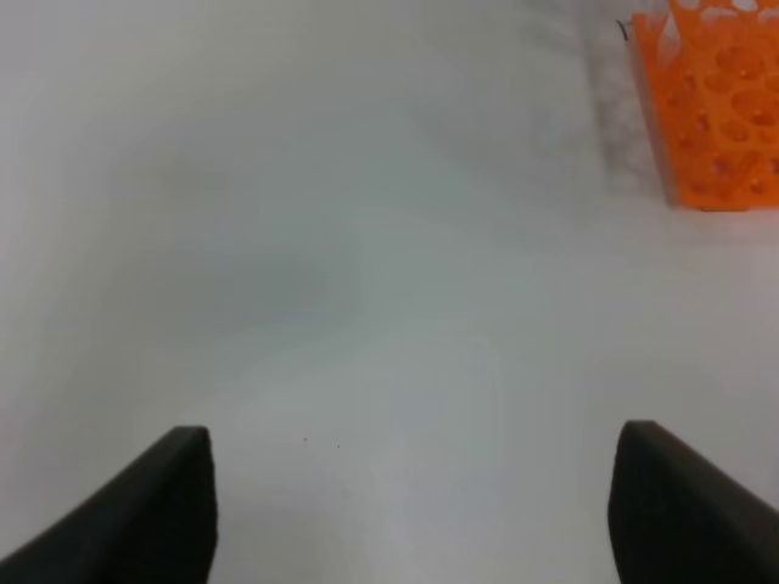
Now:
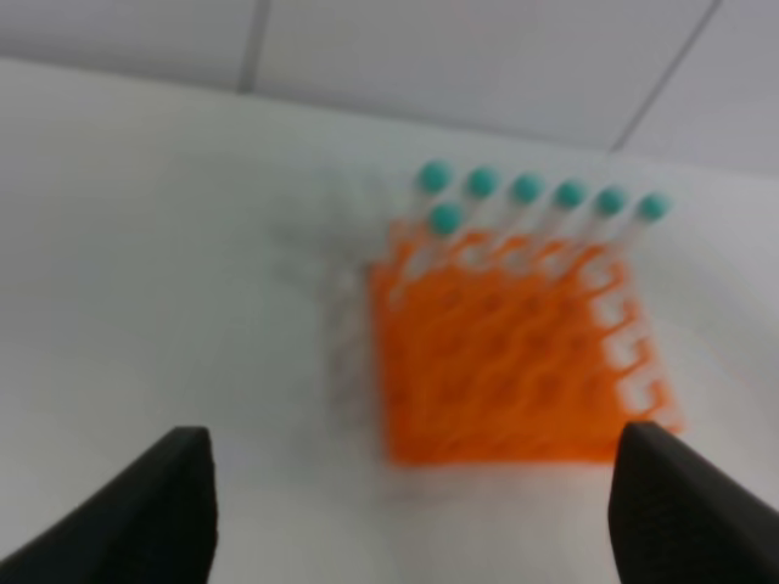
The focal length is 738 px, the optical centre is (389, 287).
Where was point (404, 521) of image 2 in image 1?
[700, 267]
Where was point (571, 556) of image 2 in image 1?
out of view
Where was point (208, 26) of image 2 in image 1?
out of view
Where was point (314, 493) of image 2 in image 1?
[591, 240]
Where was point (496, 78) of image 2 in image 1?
out of view
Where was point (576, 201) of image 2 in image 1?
out of view
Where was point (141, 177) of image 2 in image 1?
out of view
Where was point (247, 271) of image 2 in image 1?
[494, 34]
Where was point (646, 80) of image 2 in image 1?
out of view
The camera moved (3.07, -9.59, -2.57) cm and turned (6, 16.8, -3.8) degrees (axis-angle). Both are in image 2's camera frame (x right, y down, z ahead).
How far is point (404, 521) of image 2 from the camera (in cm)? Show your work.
Same point in image 1: (700, 267)
Lens distortion: small
Without the rotation = (700, 267) rotated by (-6, -16.8, 3.8) degrees = (466, 356)
Shift in y = 356 - 521 = -165 px
Pixels from centre = 356 - 287 = 69 px
Depth = (focal length * move down - pixels from centre * move ahead) / shift = (738 * (-9.59) - 69 * (-2.57)) / (-165) = (-7077.42 - (-177.33)) / (-165) = -6900.09 / (-165) = 41.8 cm
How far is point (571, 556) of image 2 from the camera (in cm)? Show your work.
Same point in image 1: out of view, so can't triangulate
Estimated depth: about 43.7 cm
